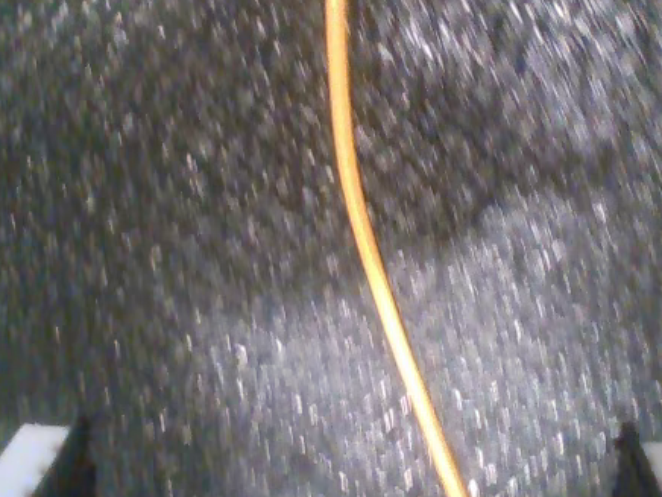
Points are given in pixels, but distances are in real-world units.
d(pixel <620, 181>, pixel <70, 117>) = 164mm
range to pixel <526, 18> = 267mm
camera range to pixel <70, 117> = 275mm
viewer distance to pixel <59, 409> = 292mm
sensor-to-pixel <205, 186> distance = 278mm
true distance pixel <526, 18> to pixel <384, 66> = 43mm
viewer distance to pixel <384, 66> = 271mm
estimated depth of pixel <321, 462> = 295mm
